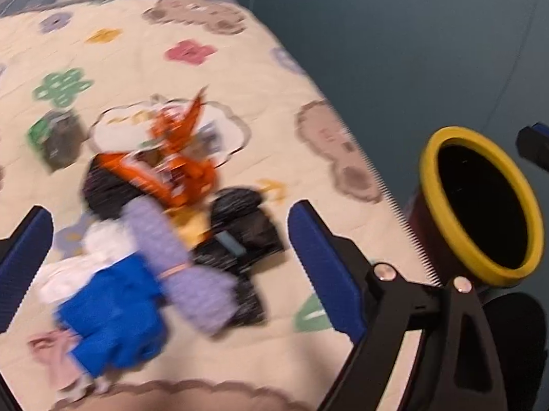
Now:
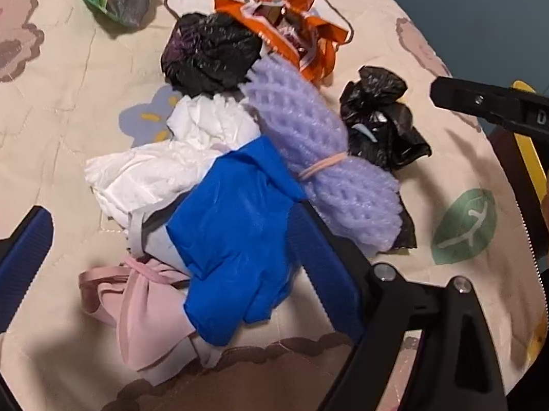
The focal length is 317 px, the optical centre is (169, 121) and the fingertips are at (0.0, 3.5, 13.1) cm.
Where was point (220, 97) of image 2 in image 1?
[117, 222]
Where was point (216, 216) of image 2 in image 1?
[88, 308]
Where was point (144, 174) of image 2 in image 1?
[63, 279]
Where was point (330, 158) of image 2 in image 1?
[175, 268]
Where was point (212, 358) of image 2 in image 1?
[102, 388]
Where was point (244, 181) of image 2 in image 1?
[109, 287]
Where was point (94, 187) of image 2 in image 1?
[36, 286]
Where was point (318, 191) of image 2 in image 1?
[167, 289]
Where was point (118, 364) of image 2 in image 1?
[49, 388]
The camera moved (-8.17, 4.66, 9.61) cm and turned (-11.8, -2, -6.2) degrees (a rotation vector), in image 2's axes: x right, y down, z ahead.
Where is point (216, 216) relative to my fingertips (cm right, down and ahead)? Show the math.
Match in image 1: (88, 308)
Lens distortion: too large to triangulate
Depth by eye ≈ 12.0 cm
Right of the camera ≈ 1.8 cm
Down from the camera ≈ 3.8 cm
Offset = (right, down, depth) − fingertips = (1.8, 3.8, 12.0) − (0.0, 3.5, 13.1) = (1.8, 0.3, -1.1) cm
Is that point where the fingertips would close? yes
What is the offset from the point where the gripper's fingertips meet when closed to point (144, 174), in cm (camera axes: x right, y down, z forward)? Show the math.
Match in image 1: (63, 279)
Lens distortion: too large to triangulate
Depth by eye ≈ 16.9 cm
Right of the camera = (x − centre x) × depth ÷ focal length = (144 − 169) × 16.9 ÷ 317 = -1.3 cm
Down from the camera = (y − centre y) × depth ÷ focal length = (174 − 121) × 16.9 ÷ 317 = 2.8 cm
Offset = (right, down, depth) − fingertips = (-1.3, 2.8, 16.9) − (0.0, 3.5, 13.1) = (-1.3, -0.7, 3.8) cm
Is that point where the fingertips would close? no
